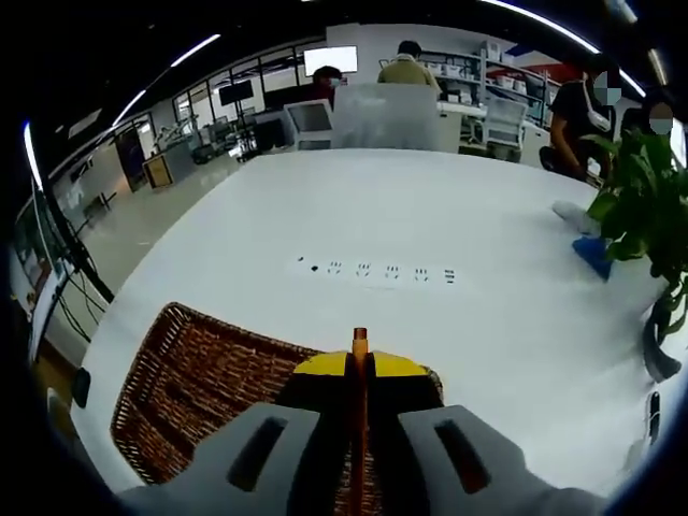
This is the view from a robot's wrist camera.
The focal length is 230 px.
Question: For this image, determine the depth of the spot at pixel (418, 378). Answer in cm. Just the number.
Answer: 8.3

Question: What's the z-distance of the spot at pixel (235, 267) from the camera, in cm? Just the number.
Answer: 35.9

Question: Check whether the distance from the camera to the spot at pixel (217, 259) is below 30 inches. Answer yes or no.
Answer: Yes

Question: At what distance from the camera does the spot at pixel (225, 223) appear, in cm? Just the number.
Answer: 47.6

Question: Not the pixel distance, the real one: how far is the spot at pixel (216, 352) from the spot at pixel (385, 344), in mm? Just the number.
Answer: 215

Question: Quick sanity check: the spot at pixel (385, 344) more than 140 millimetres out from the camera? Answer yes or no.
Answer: Yes

